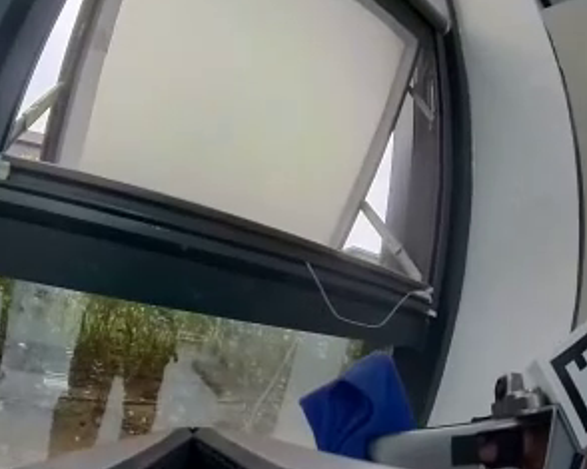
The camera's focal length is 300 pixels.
is the camera less than 0.078 m away from the cloth
(Use 'not visible' if it's out of view.) Answer: no
Camera-to-surface at [166, 270] range (meters)? Leave out the unit. Answer: 0.335
